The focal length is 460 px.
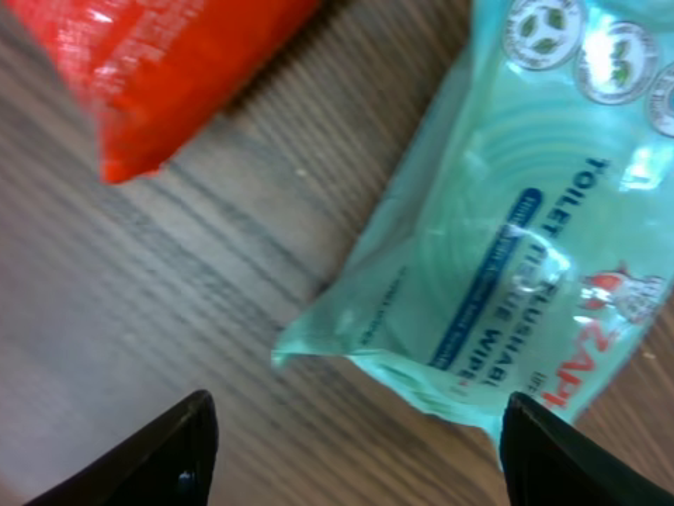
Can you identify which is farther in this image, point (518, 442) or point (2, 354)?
point (2, 354)

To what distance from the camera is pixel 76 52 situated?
0.085m

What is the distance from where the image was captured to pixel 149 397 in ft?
0.537

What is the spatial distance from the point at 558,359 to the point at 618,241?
0.098 ft

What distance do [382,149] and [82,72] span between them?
6.9 cm

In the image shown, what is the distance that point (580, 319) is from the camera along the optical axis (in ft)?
0.326

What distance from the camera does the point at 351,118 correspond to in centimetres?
12.0

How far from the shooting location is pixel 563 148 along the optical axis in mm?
88

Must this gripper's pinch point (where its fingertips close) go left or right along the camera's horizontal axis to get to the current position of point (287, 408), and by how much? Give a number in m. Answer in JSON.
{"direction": "left", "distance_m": 0.021}

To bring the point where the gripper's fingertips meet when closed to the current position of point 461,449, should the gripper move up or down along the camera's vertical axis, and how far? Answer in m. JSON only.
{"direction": "down", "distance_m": 0.030}

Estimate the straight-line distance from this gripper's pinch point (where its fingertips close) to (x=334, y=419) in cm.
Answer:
6.2

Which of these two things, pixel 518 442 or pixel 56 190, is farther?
pixel 56 190

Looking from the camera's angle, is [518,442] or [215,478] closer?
[518,442]

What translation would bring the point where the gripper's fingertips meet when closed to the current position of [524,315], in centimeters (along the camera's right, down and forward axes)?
(3.8, -2.0, 0.5)

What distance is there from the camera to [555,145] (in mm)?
88

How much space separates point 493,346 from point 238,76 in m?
0.081

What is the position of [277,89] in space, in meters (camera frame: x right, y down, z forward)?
(-0.016, -0.043, 0.121)

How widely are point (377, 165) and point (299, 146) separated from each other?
0.85 inches

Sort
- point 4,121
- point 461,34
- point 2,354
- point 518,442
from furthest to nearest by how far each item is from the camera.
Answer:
point 2,354 → point 4,121 → point 461,34 → point 518,442

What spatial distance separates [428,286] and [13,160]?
131 millimetres

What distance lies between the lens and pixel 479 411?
11.0 cm

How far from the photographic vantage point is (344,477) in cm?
16.0

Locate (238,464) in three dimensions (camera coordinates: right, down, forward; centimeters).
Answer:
(-3.6, 7.7, 16.6)

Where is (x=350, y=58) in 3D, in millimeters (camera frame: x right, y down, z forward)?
(4, -49, 115)

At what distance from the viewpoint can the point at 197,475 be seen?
87 mm

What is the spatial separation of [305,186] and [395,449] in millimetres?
92

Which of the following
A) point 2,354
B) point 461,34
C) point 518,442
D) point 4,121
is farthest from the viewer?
point 2,354
